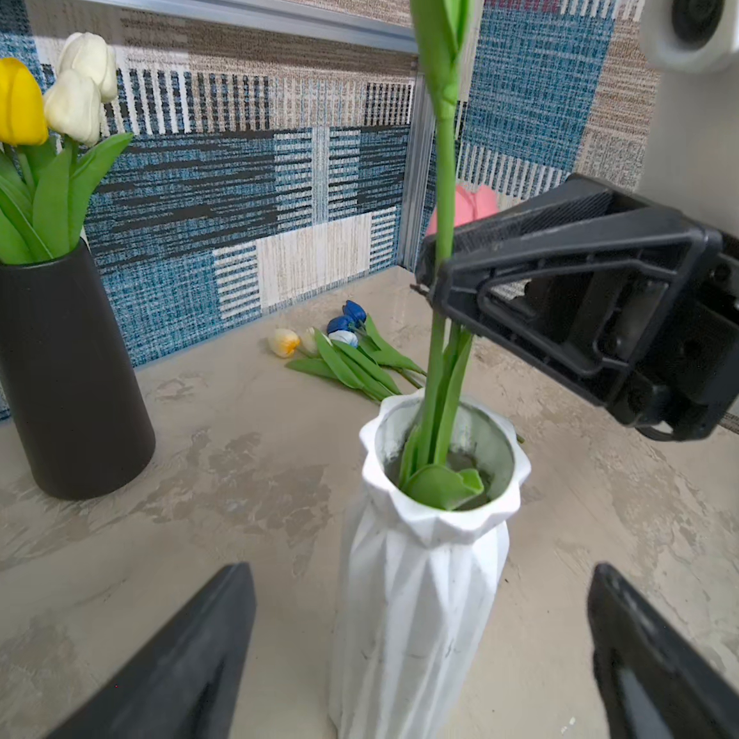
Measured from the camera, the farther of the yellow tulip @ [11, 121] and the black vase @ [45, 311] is the black vase.
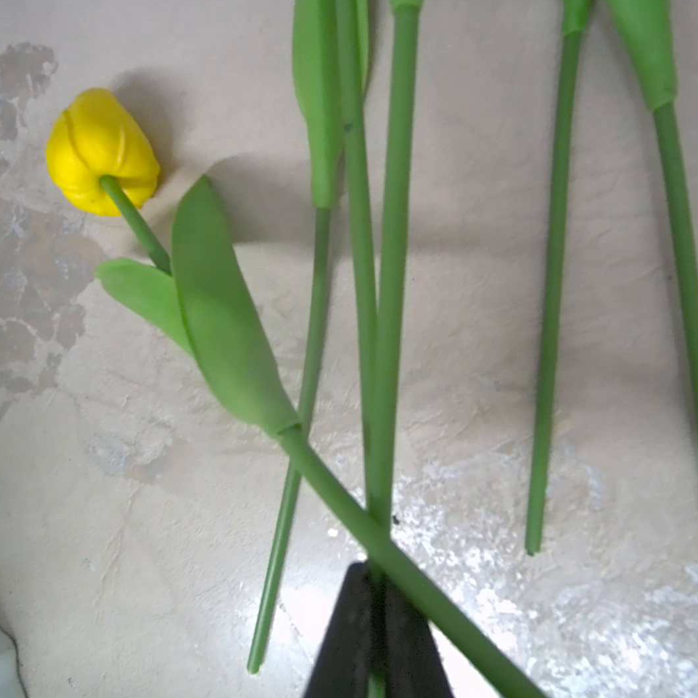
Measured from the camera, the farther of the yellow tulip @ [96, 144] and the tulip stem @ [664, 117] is the yellow tulip.
